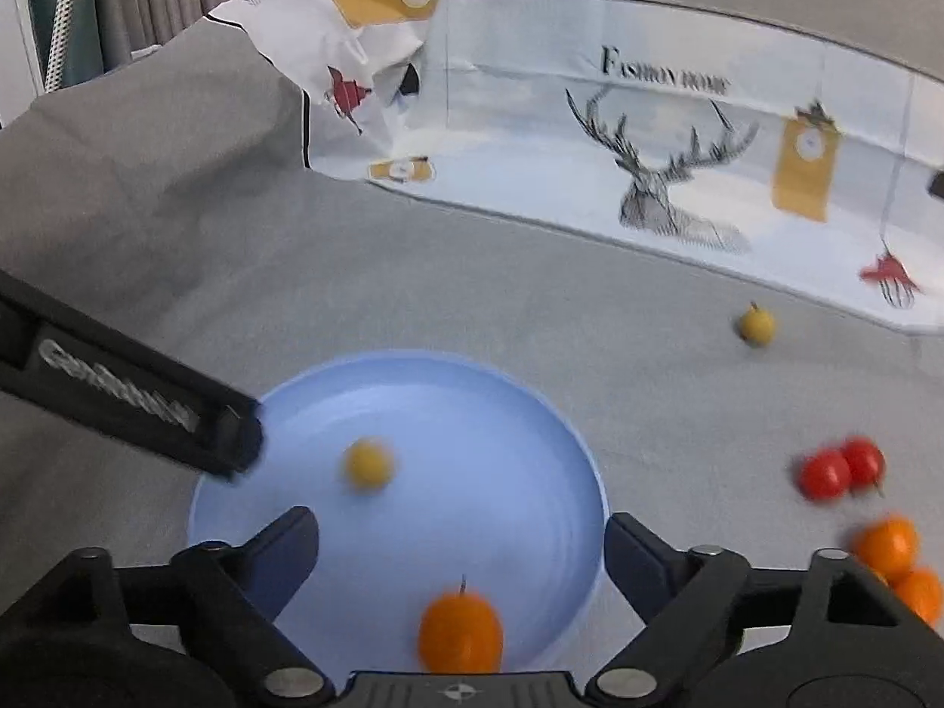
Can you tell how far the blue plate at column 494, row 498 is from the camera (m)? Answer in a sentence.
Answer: From the viewpoint of this photo, the blue plate at column 494, row 498 is 0.274 m away.
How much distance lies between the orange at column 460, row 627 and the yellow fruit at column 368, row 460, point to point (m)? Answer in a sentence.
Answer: The vector from the orange at column 460, row 627 to the yellow fruit at column 368, row 460 has a length of 0.100 m.
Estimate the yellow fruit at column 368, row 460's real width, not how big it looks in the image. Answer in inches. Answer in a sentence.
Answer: The physical width of the yellow fruit at column 368, row 460 comes out to 1.0 in.
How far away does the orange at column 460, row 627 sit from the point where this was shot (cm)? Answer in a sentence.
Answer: The camera is separated from the orange at column 460, row 627 by 20.9 cm.
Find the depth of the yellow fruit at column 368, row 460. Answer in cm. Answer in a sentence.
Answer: The yellow fruit at column 368, row 460 has a depth from the camera of 27.5 cm.
